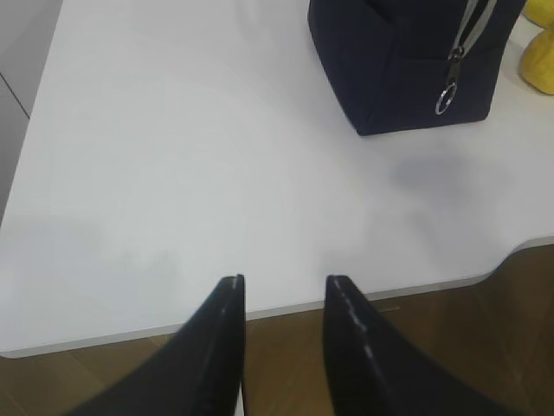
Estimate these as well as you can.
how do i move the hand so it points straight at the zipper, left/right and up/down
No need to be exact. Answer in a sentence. I'd say 6 inches right and 2 inches up.
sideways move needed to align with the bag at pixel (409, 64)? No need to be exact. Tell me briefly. Approximately 4 inches right.
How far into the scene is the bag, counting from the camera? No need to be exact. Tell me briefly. Around 15 inches.
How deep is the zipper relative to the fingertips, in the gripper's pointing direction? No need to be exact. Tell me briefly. About 11 inches, forward only.
